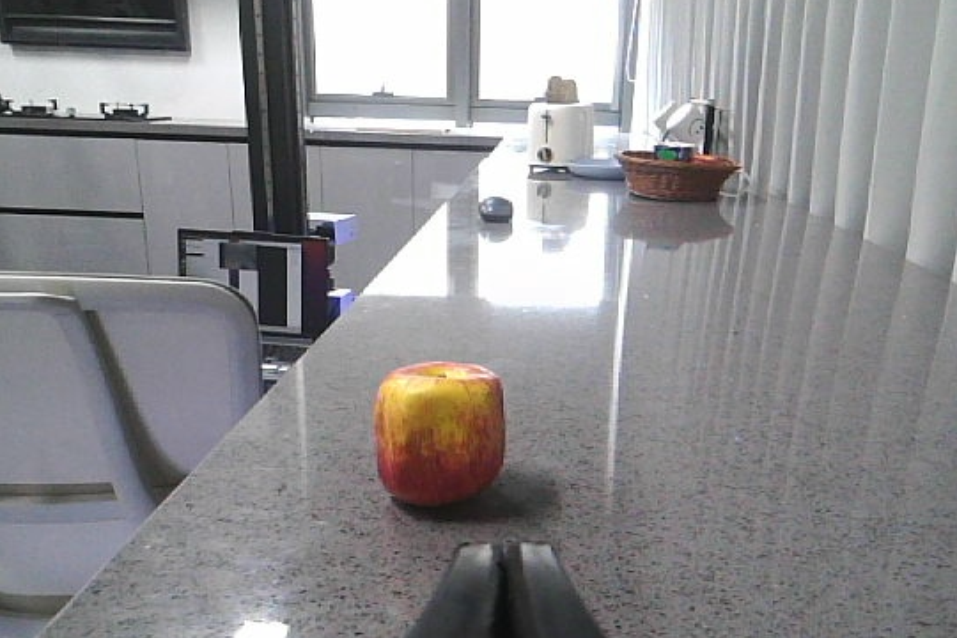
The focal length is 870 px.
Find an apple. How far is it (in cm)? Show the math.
Pixel: (442, 435)
Edges: (439, 362), (439, 505)
Size in pixels = 505 - 362 = 143 px
Physical size ≈ 7.4 cm
Depth = focal length × physical size / size in pixels = 870 × 7.4 / 143 = 45.0 cm
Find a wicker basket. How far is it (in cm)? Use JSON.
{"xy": [677, 176], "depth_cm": 167.4}
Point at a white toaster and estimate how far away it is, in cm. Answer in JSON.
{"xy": [560, 133], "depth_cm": 217.2}
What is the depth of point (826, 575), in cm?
39.7
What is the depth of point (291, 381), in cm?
63.0
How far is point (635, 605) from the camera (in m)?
0.369
